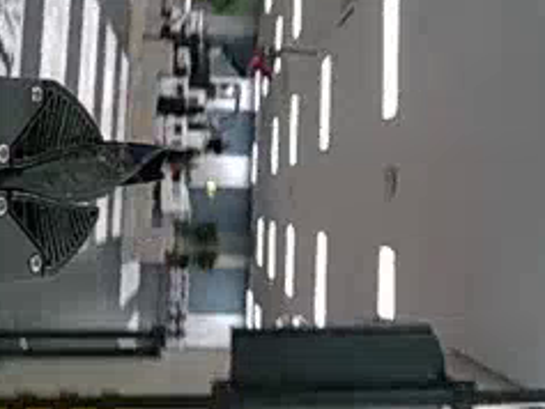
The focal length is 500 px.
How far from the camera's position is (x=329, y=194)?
613.7 centimetres

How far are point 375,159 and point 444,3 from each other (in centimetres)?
159.0

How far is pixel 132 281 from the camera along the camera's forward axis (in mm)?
6588

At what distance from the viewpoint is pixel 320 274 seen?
6.472 metres

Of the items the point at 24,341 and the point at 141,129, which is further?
the point at 141,129

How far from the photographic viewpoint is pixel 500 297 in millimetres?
2733

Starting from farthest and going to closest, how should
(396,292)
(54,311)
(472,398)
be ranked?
(396,292) > (54,311) > (472,398)

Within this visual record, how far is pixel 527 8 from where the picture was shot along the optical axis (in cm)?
252.1

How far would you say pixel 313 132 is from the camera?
22.770 ft

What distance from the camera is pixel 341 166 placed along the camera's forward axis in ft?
18.740

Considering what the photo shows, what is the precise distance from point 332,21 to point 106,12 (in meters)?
2.897

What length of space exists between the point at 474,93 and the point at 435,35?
732mm

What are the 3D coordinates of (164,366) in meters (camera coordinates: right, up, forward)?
(-0.522, -0.779, 2.415)

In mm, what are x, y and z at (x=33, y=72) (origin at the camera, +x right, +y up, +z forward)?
(-1392, 770, 2799)

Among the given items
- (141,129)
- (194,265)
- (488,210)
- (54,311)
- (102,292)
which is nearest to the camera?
(488,210)

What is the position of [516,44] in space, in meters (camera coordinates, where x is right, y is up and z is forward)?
(1.280, 0.844, 2.613)

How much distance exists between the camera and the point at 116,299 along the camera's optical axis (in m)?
5.695

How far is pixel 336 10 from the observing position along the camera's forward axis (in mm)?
6019

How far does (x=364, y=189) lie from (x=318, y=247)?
1878 millimetres

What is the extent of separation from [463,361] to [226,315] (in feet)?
26.626

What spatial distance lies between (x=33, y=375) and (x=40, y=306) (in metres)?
0.942

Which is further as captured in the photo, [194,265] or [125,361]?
[194,265]

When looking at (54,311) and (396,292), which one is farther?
(396,292)
